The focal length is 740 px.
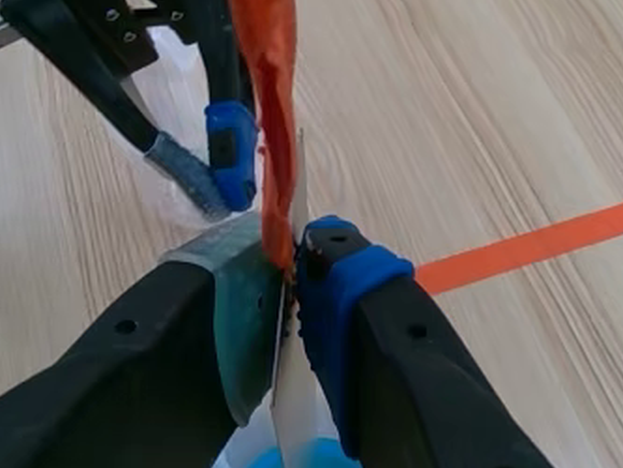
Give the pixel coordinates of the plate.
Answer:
(296, 457)

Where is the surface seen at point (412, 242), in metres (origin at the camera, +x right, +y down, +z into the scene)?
(0.061, 0.005, 0.436)

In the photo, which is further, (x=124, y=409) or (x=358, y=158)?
(x=358, y=158)

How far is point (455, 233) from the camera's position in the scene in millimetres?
438

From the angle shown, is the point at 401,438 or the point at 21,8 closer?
the point at 401,438

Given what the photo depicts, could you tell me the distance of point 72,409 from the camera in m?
0.074

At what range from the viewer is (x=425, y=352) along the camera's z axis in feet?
0.275

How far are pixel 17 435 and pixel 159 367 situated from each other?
20 millimetres

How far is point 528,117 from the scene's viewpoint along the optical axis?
18.85 inches

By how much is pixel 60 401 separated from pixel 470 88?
17.72 inches

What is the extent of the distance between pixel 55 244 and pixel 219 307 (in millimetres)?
360

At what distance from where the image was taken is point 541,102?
0.485 meters

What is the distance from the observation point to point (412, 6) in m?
0.526

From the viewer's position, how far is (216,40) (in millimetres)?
219

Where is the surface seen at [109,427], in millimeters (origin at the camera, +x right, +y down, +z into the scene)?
(-21, 20, 79)

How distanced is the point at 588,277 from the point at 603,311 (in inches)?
0.87

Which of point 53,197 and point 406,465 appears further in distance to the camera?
point 53,197

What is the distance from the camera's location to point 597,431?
0.381 meters
